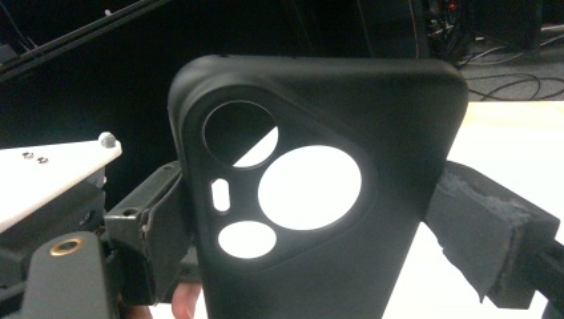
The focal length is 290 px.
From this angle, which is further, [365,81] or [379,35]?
[379,35]

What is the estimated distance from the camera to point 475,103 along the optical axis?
17.29 inches

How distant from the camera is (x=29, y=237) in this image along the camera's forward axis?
0.121 m

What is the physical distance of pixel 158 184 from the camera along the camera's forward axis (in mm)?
80

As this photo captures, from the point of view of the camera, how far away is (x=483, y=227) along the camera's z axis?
0.069 m

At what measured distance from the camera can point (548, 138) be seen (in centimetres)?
31.1

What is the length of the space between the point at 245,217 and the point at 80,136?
0.950m

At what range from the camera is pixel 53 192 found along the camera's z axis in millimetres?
118

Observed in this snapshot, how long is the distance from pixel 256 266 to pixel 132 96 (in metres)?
0.985

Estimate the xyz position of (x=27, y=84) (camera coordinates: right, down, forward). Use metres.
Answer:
(-0.655, -0.192, 0.740)

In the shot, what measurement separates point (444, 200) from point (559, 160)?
0.307 meters

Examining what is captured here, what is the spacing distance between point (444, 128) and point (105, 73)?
1002mm

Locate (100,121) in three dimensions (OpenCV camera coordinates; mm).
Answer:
(-546, -113, 868)

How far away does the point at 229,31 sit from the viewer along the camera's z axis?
1177mm

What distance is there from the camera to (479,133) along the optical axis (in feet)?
1.180

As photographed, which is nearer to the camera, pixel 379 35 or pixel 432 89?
pixel 432 89

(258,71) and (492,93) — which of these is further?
(492,93)

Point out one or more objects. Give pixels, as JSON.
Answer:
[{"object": "black phone case", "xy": [319, 193]}]
